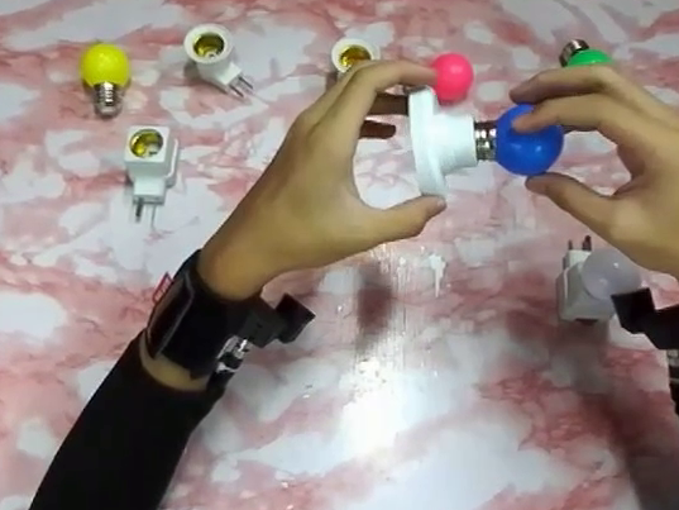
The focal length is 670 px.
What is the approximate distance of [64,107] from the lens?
63.5 centimetres

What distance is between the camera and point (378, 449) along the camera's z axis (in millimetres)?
546

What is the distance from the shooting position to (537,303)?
0.590 metres

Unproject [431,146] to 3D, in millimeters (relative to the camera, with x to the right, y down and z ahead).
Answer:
(55, -65, 392)

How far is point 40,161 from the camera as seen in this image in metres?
0.614

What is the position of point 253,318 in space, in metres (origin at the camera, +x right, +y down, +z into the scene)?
(-0.053, 0.038, 0.414)

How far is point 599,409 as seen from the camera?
1.850ft

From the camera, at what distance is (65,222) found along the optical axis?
59.6 centimetres

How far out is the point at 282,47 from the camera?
26.14 inches

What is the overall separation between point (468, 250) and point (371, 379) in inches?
5.71

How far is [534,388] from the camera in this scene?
0.567 meters

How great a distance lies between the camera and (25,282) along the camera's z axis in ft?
1.889

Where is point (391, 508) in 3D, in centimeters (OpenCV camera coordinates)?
(3.9, 19.1, 53.3)

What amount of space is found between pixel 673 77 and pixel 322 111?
467mm
